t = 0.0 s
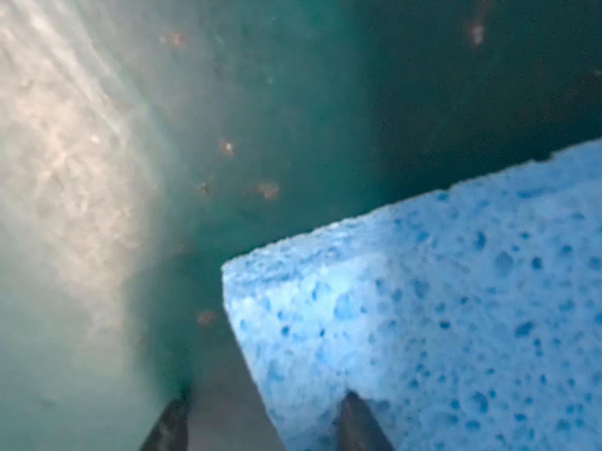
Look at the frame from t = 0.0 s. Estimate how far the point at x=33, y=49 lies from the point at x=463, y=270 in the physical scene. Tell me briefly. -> 0.092 m
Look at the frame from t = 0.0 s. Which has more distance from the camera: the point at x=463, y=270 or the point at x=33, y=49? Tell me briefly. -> That's the point at x=463, y=270.
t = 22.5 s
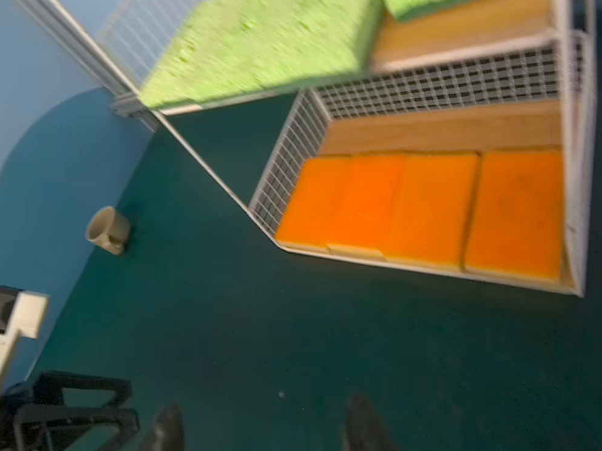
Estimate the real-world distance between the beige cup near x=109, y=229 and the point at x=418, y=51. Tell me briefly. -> Around 0.610 m.
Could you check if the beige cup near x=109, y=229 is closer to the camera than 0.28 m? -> No.
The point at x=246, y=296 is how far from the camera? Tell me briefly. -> Maybe 0.521 m.
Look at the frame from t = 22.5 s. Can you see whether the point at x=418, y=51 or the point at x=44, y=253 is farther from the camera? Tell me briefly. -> The point at x=44, y=253 is more distant.
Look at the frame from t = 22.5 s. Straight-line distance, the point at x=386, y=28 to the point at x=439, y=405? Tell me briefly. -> approx 0.285 m
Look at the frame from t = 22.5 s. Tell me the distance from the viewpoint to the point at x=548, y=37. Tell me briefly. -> 0.187 m from the camera.
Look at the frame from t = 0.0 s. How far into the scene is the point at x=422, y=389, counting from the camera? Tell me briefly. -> The point at x=422, y=389 sits about 0.096 m away.
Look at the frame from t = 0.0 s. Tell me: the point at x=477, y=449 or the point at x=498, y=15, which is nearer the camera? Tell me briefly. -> Closer: the point at x=498, y=15
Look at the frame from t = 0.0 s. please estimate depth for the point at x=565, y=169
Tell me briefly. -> It's 0.089 m away.
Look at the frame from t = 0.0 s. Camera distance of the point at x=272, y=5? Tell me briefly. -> Roughly 0.072 m from the viewpoint.
